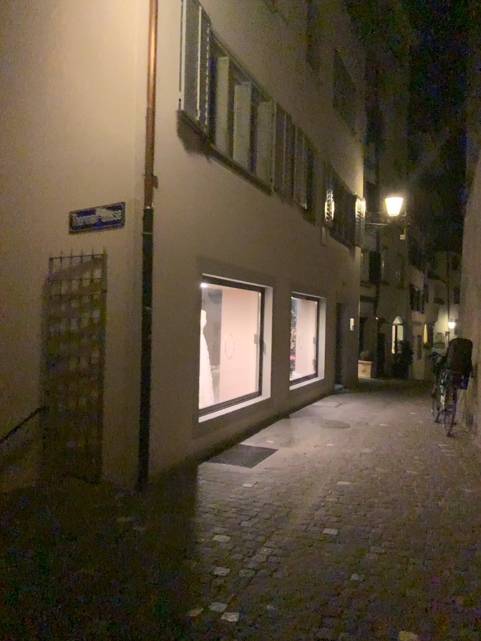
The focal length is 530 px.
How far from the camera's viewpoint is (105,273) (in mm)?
4746

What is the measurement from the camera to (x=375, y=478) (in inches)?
196

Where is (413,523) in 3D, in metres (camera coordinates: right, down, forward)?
(1.30, 1.57, 3.99)

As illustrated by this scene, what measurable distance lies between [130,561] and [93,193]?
120 inches

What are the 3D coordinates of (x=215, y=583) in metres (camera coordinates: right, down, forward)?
(-0.14, 1.59, 3.15)

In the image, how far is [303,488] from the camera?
476cm

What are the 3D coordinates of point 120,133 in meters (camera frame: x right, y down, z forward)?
(-1.07, -1.62, 4.79)

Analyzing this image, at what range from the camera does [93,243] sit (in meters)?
4.76

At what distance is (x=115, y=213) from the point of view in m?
4.73

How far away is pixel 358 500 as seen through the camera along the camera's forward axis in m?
4.46

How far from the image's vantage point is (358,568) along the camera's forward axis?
331 centimetres

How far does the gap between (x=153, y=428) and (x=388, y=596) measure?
2591 mm

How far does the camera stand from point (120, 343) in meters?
4.74

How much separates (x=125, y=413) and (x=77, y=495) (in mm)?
772

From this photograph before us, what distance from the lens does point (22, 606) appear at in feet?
9.20

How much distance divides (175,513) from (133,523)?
0.37m
